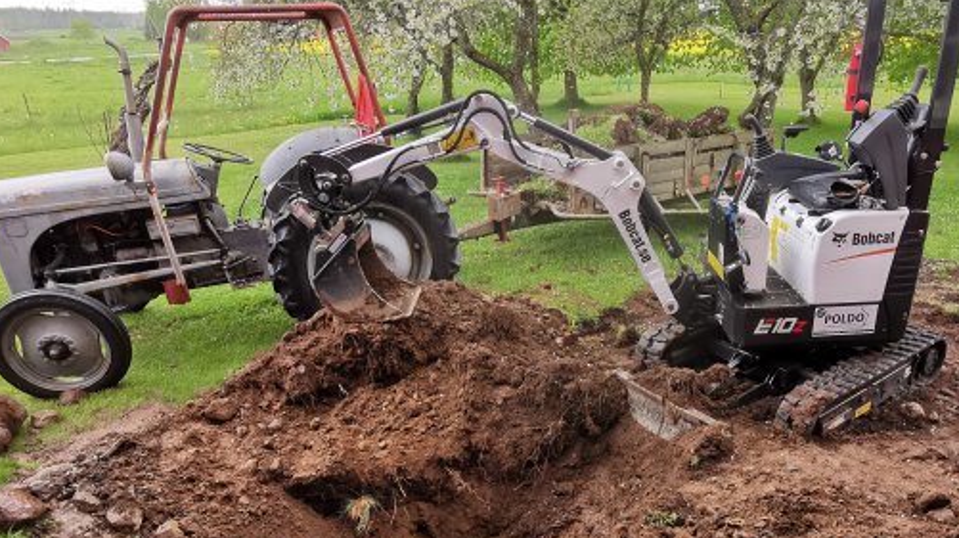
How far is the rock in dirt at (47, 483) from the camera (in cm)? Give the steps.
Edge pixels: (32, 494), (74, 464)
Actual span ≈ 29.4 cm
Span in pixels = √((74 − 32)² + (494 − 464)²) = 52 px
Focal length ≈ 770 px
Distance from the camera = focal length × actual span ÷ span in pixels = 770 × 29.4 ÷ 52 = 435.3 cm
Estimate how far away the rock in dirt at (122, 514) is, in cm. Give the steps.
Edge pixels: (104, 515), (144, 515)
Actual span ≈ 21.3 cm
Span in pixels = 144 − 104 = 40 px
Distance from the camera = focal length × actual span ÷ span in pixels = 770 × 21.3 ÷ 40 = 410.0 cm
